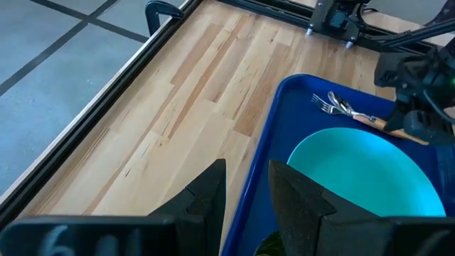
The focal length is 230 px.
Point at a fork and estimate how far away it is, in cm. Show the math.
Pixel: (329, 109)
Edge pixels: (312, 98), (337, 114)
Size in pixels = √((337 − 312)² + (114 − 98)²) = 30 px
True size ≈ 6.2 cm
Depth = focal length × true size / size in pixels = 230 × 6.2 / 30 = 47.5 cm
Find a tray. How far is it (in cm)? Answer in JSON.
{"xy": [296, 119], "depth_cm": 47.1}
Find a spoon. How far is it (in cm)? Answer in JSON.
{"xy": [370, 120], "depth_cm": 46.9}
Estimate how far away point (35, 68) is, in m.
1.632
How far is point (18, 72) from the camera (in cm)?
160.3
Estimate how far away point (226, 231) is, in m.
0.356
